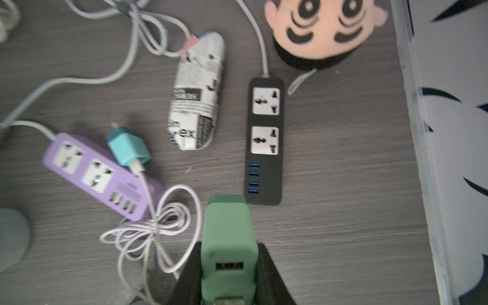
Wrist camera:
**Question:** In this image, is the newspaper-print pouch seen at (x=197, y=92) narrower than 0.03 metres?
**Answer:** No.

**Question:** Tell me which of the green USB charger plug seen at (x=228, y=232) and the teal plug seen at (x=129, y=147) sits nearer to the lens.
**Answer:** The green USB charger plug.

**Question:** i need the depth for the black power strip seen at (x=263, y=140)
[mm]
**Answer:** Approximately 225 millimetres.

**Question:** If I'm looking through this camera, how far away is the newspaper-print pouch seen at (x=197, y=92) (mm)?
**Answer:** Approximately 227 millimetres.

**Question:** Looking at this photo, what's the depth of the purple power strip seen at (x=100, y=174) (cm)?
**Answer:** Approximately 23.2 centimetres.

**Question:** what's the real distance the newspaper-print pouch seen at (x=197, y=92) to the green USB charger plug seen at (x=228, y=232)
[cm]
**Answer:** Approximately 19.3 centimetres.

